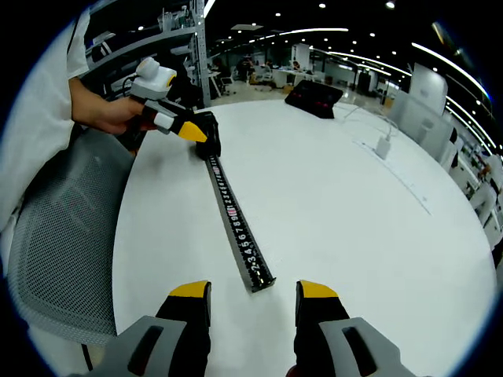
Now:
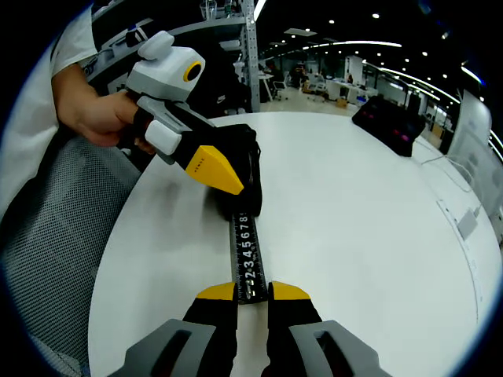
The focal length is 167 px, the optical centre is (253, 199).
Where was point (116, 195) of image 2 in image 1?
[118, 174]
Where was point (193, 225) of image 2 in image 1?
[186, 169]
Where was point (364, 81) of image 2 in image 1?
[311, 66]
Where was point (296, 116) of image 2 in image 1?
[241, 105]
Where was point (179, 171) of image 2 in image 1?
[166, 149]
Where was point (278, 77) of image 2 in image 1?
[225, 73]
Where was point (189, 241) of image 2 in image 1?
[185, 175]
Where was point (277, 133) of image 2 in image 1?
[227, 118]
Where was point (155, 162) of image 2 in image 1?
[143, 149]
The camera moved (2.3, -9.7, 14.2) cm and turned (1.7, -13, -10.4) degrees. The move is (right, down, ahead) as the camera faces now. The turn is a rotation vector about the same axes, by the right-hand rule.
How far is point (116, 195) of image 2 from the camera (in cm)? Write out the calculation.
In image 1: (118, 174)
Lens distortion: too large to triangulate
Estimated depth: about 23.5 cm
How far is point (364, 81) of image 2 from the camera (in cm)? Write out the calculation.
In image 1: (311, 66)
Lens distortion: too large to triangulate
Estimated depth: about 328.8 cm
